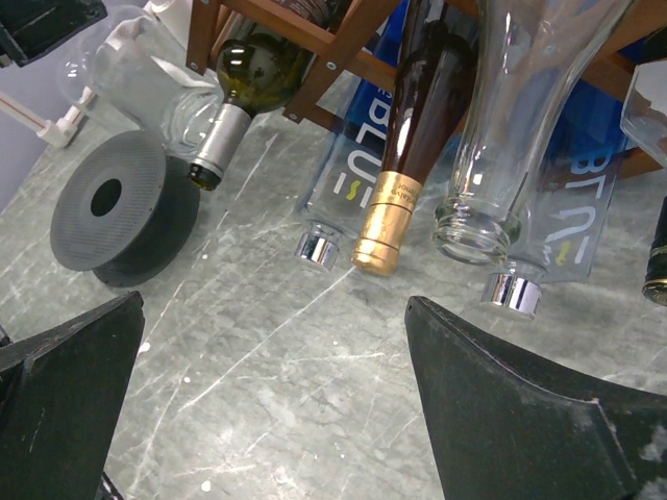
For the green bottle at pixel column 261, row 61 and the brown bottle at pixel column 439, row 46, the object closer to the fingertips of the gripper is the brown bottle.
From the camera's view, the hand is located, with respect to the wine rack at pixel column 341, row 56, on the left.
